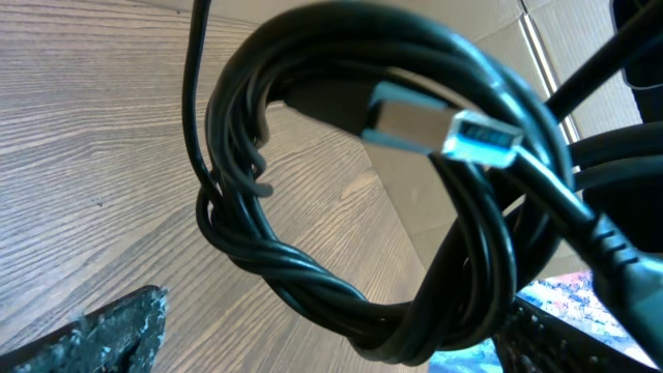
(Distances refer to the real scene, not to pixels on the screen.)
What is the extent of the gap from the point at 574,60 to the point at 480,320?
80.3 centimetres

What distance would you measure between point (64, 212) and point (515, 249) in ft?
1.055

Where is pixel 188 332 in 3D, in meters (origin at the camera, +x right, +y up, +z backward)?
(-0.137, -0.138, -0.318)

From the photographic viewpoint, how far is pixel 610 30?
25.49 inches

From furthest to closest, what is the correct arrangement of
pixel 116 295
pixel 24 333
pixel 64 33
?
pixel 64 33 → pixel 116 295 → pixel 24 333

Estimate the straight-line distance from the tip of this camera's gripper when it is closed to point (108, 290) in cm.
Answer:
26.3

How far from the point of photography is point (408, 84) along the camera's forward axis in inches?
2.81

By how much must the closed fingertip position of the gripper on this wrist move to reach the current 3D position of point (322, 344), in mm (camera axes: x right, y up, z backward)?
(-13, -188, -376)

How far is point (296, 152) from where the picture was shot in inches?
23.78

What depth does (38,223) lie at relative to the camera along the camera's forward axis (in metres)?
0.253

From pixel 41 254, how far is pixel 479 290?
0.302 meters

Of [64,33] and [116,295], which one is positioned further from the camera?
[64,33]

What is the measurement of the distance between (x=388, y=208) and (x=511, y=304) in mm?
802

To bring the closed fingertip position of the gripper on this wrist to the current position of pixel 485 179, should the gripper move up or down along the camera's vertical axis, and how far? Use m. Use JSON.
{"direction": "up", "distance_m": 0.035}

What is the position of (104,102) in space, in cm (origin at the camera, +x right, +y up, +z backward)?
(-22.8, 8.5, -33.3)

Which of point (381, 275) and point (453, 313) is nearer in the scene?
point (453, 313)

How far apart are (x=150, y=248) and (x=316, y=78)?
1.000 ft

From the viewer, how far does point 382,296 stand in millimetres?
674

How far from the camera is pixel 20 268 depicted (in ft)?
0.771

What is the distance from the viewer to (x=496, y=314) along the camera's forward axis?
0.282ft

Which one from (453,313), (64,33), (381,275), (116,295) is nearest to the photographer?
(453,313)

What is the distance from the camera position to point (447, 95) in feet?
0.232

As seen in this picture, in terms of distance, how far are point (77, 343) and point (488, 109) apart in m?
0.093

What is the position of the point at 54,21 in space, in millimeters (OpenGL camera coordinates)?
(-267, 159, -320)

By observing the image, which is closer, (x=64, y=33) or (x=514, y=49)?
(x=64, y=33)

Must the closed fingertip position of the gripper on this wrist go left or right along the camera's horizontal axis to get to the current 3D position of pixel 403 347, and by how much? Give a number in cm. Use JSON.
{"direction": "right", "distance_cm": 2.1}

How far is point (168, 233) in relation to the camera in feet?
1.111
